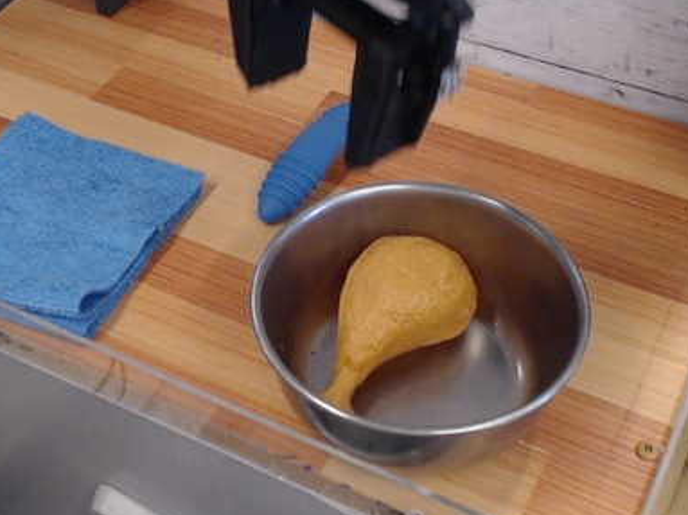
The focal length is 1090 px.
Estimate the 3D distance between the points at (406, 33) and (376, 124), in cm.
3.0
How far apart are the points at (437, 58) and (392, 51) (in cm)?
1.3
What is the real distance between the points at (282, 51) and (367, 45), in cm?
6.8
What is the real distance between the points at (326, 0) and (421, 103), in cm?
4.4
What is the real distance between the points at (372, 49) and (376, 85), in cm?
1.1
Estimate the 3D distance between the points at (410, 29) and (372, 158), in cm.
4.6
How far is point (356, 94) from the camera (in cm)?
32.9
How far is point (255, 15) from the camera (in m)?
0.362
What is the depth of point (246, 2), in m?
0.357
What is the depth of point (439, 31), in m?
0.306
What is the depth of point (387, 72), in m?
0.314
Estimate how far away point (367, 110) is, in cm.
32.8
